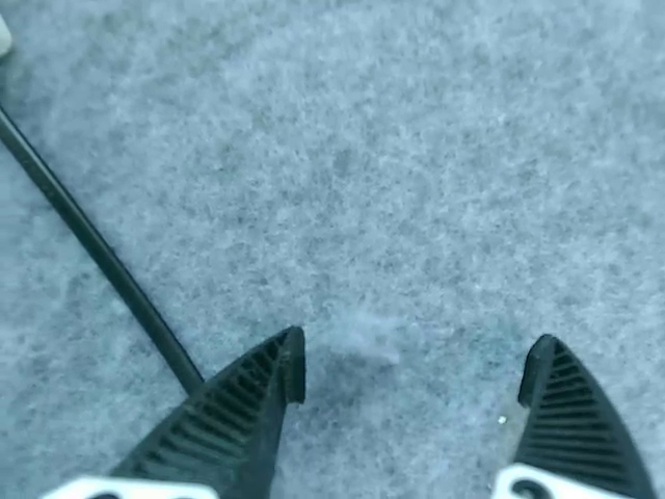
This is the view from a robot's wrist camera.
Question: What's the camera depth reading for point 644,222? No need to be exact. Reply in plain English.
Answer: That's 12 cm.

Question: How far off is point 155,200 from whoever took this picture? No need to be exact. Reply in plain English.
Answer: It's about 12 cm away.

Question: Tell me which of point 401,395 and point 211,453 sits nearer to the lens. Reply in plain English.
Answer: Going with point 211,453.

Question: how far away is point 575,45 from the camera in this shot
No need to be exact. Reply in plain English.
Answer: Estimated at 12 cm.

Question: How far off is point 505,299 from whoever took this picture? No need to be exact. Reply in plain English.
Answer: Somewhere near 12 cm.

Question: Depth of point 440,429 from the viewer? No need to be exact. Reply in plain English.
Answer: 12 cm from the camera.

